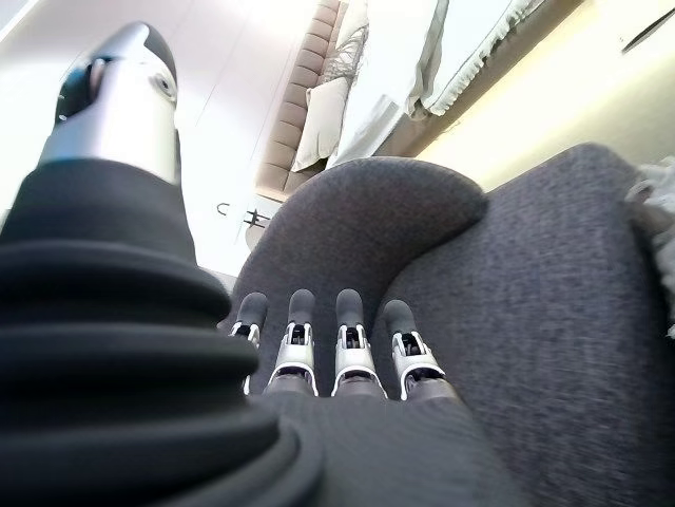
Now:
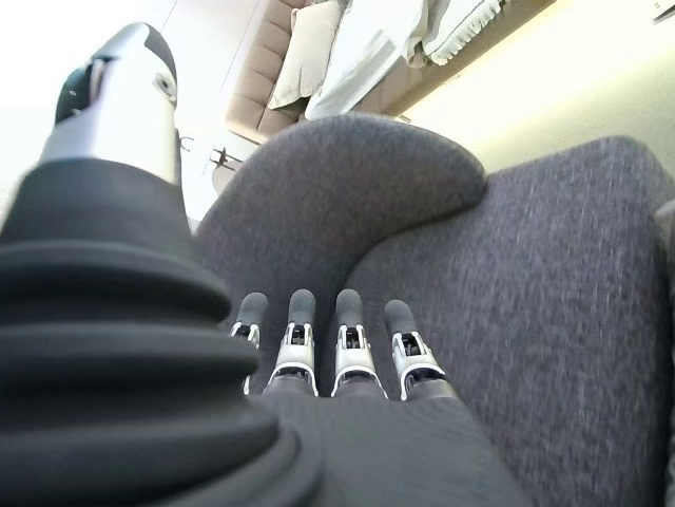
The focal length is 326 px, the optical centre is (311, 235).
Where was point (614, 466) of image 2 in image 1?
[625, 410]
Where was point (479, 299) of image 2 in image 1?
[492, 295]
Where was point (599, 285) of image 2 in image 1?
[586, 262]
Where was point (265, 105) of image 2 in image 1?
[289, 169]
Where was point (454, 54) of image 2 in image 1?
[450, 105]
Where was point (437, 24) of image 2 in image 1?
[431, 83]
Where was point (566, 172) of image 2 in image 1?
[547, 179]
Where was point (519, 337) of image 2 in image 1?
[529, 319]
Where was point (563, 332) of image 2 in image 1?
[564, 306]
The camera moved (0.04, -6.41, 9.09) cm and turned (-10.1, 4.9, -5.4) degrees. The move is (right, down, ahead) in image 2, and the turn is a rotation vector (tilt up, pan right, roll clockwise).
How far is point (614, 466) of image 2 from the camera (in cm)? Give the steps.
In image 1: (625, 410)
Lens distortion: small
Corrected for the turn = (625, 410) rotated by (10.1, -4.9, 5.4) degrees = (542, 356)
Shift in y = 356 − 466 = -110 px
Pixels from centre = 356 − 235 = 121 px
Depth = (focal length × move down − pixels from centre × move ahead) / shift = (326 × (-6.41) − 121 × 9.09) / (-110) = (-2089.66 − 1099.89) / (-110) = -3189.55 / (-110) = 29.0 cm
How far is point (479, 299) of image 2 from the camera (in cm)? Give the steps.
In image 1: (492, 295)
Lens distortion: small
Corrected for the turn = (492, 295) rotated by (10.1, -4.9, 5.4) degrees = (451, 250)
Shift in y = 250 − 299 = -49 px
Pixels from centre = 250 − 235 = 15 px
Depth = (focal length × move down − pixels from centre × move ahead) / shift = (326 × (-6.41) − 15 × 9.09) / (-49) = (-2089.66 − 136.35) / (-49) = -2226.01 / (-49) = 45.4 cm
